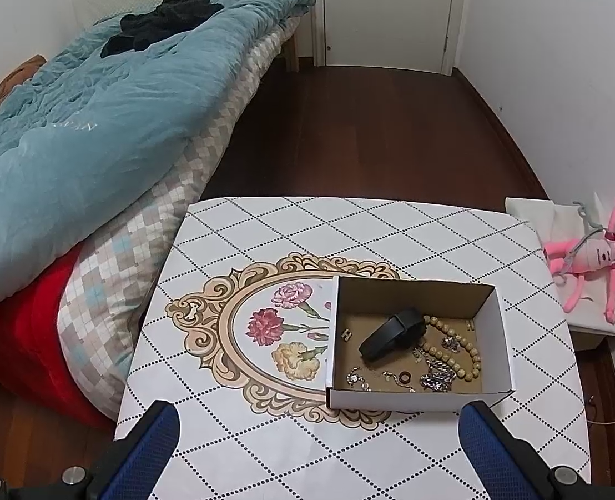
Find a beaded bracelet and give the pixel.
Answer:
[460, 349]

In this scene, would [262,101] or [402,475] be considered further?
[262,101]

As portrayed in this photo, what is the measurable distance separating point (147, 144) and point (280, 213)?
0.247 meters

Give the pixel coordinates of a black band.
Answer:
[391, 335]

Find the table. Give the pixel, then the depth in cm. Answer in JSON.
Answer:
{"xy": [258, 482], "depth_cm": 27.0}

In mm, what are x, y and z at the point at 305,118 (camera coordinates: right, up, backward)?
(-12, 641, -1571)

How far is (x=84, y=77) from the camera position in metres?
0.930

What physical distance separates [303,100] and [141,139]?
139.4 centimetres

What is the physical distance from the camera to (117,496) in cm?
5.5

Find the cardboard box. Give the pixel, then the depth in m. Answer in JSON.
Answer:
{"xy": [416, 399], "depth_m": 0.272}

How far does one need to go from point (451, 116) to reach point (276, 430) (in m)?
1.758

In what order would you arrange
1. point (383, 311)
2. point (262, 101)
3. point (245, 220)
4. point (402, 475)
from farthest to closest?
point (262, 101) → point (245, 220) → point (383, 311) → point (402, 475)

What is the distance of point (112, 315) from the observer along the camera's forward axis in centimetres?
40.3

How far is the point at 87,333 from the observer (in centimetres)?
37.0

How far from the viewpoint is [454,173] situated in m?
1.276

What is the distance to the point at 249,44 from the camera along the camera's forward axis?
3.301 feet

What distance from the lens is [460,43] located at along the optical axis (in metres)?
1.772

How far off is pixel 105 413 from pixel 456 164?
1439mm

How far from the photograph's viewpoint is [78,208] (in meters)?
0.394

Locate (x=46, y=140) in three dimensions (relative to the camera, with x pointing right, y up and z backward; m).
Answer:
(-0.396, 0.186, -0.390)

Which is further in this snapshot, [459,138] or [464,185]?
[459,138]
